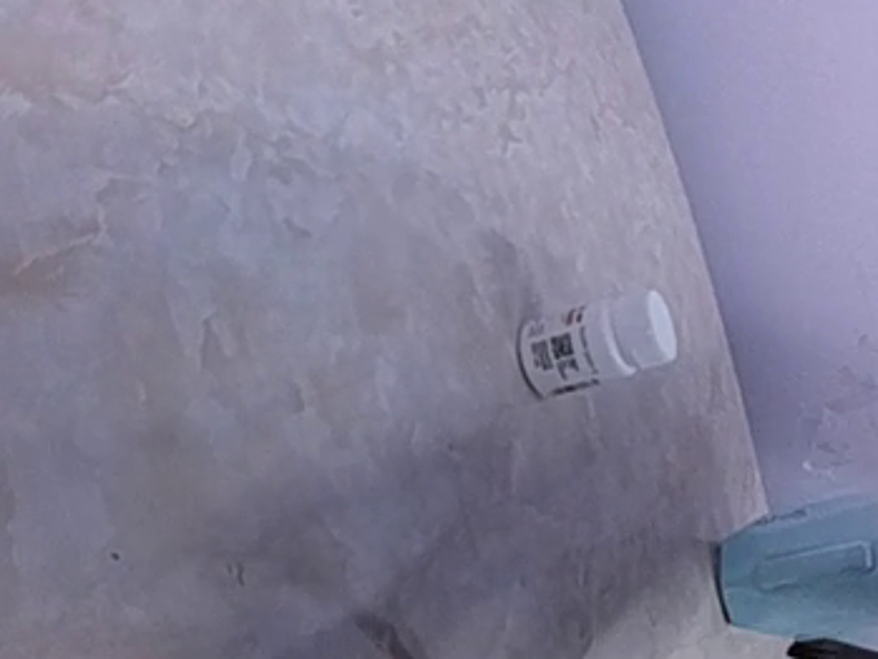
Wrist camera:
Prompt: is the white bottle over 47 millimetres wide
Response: No.

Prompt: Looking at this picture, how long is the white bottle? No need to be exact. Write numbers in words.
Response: Sixty-three millimetres.

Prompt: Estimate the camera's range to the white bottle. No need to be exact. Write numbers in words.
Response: Three hundred thirty-nine millimetres.

